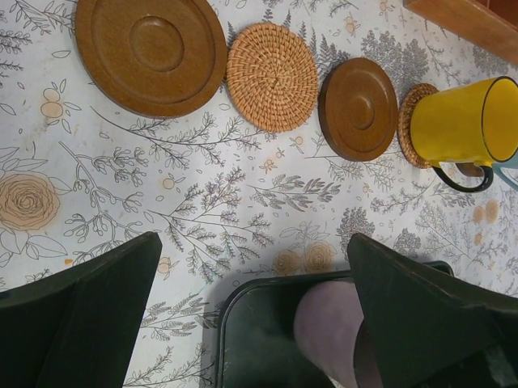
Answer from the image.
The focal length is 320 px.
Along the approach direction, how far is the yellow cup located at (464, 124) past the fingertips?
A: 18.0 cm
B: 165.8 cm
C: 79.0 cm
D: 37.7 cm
A
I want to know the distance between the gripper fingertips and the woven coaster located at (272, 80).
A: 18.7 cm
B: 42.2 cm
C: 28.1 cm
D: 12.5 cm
A
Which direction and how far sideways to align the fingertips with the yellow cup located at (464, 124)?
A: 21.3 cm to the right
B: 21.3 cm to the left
A
